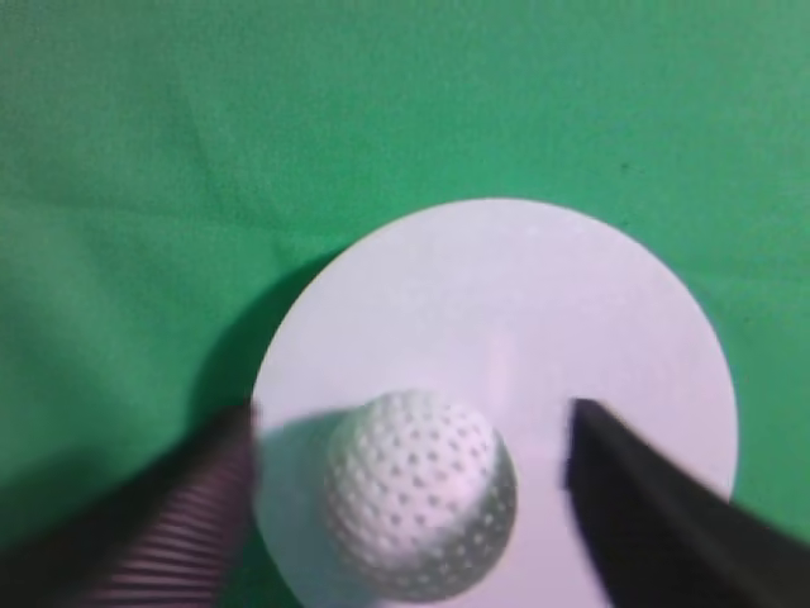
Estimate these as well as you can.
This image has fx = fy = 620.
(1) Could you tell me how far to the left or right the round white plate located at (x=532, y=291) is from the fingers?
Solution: 3.0 centimetres right.
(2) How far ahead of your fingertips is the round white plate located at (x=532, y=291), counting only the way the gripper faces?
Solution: 4.8 centimetres.
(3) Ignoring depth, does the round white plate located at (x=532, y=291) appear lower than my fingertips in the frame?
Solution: No.
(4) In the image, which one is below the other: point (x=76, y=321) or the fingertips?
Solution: The fingertips.
